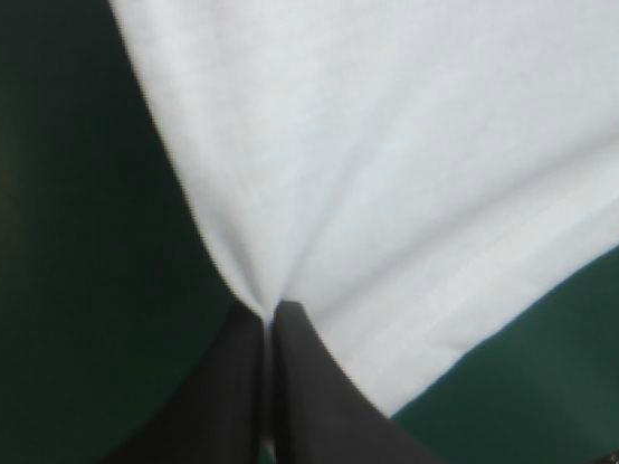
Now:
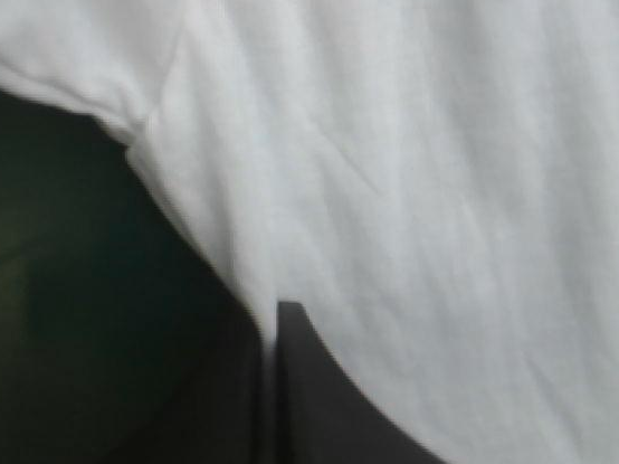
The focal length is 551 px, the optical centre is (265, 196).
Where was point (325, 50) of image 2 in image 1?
out of view
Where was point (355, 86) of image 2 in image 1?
out of view
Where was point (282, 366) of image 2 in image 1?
on the gripper
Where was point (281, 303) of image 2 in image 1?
moved
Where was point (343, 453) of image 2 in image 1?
on the gripper
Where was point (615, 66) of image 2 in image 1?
out of view
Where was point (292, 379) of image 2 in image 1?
on the gripper
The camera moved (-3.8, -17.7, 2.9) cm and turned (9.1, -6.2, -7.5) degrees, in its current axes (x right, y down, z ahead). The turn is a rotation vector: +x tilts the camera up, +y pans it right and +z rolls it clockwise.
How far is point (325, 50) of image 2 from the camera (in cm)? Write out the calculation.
Match in image 1: out of view, so can't triangulate
Depth ≈ 10.7 cm
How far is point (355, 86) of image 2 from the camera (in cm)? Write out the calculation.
Match in image 1: out of view, so can't triangulate
Depth ≈ 10.8 cm
